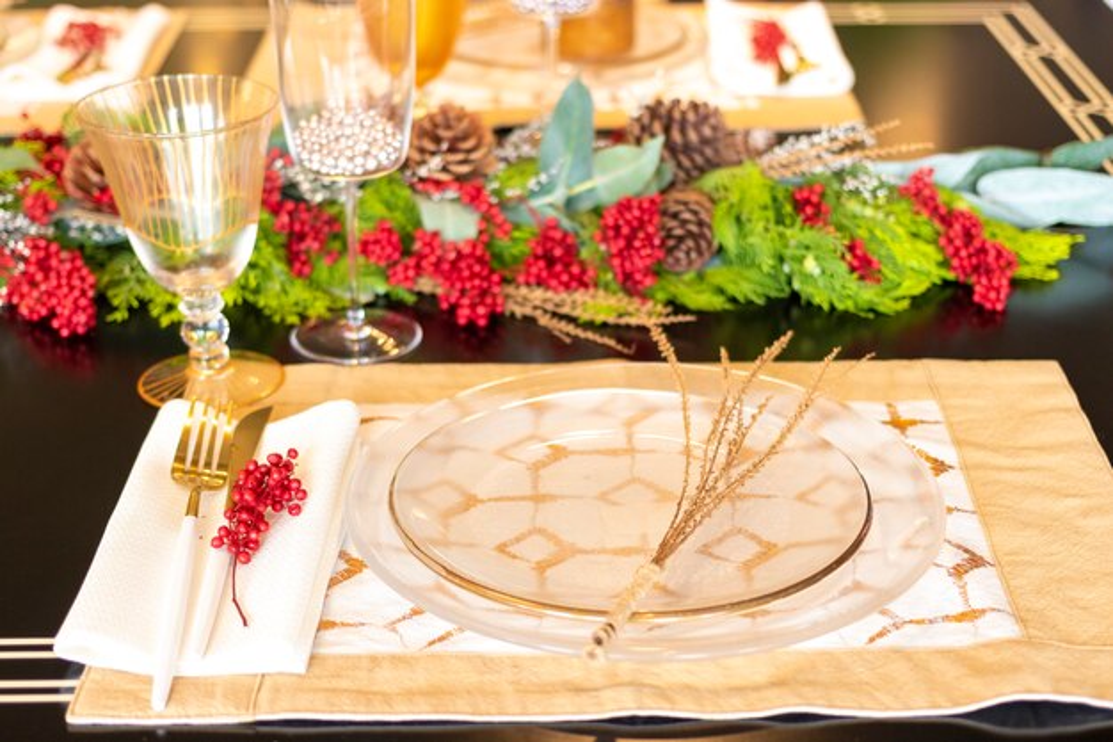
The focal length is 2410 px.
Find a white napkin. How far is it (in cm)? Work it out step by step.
Location: (262, 582)
Endpoints: (66, 657), (358, 426)
Apparent size = √((358 - 66)² + (657 - 426)²) = 372 px
Real size ≈ 17.2 cm
Depth = focal length × real size / apparent size = 2410 × 17.2 / 372 = 111.4 cm
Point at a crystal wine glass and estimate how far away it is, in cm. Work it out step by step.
Location: (191, 210)
Endpoints: (173, 75), (216, 395)
Apparent size = √((216 - 173)² + (395 - 75)²) = 323 px
Real size ≈ 17.2 cm
Depth = focal length × real size / apparent size = 2410 × 17.2 / 323 = 128.3 cm
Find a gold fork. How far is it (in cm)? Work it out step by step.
Location: (198, 475)
Endpoints: (159, 710), (212, 404)
Apparent size = √((212 - 159)² + (710 - 404)²) = 311 px
Real size ≈ 15.5 cm
Depth = focal length × real size / apparent size = 2410 × 15.5 / 311 = 120.1 cm
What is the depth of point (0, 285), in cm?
142.9
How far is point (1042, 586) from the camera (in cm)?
112.7
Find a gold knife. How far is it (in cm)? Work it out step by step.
Location: (221, 556)
Endpoints: (192, 657), (256, 410)
Apparent size = √((256 - 192)² + (657 - 410)²) = 255 px
Real size ≈ 11.7 cm
Depth = focal length × real size / apparent size = 2410 × 11.7 / 255 = 110.6 cm
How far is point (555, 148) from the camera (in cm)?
146.2
